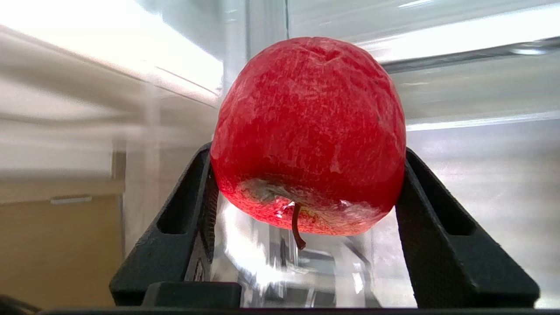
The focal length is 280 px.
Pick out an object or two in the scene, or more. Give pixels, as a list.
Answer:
- apple [309, 135]

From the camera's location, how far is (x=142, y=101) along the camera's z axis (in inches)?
18.53

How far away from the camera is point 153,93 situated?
1.437ft
